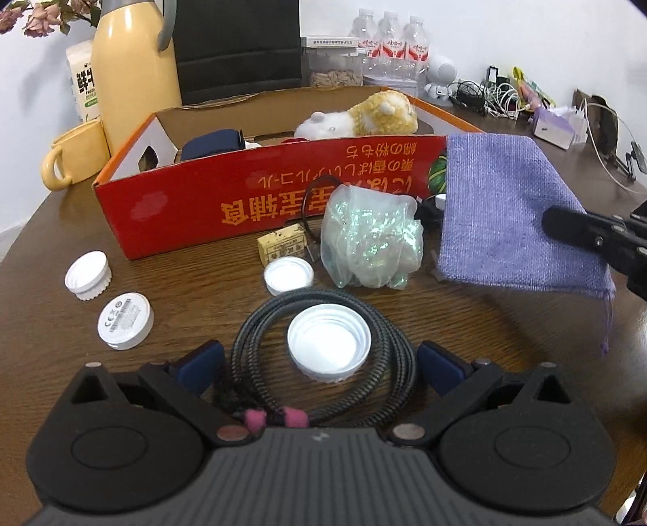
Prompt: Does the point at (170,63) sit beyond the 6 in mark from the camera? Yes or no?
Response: Yes

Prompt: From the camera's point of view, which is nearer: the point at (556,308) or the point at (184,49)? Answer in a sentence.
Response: Comparing how far the point at (556,308) and the point at (184,49) are from the camera, the nearer is the point at (556,308).

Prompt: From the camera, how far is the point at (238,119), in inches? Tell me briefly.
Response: The point at (238,119) is at a depth of 14.2 in.

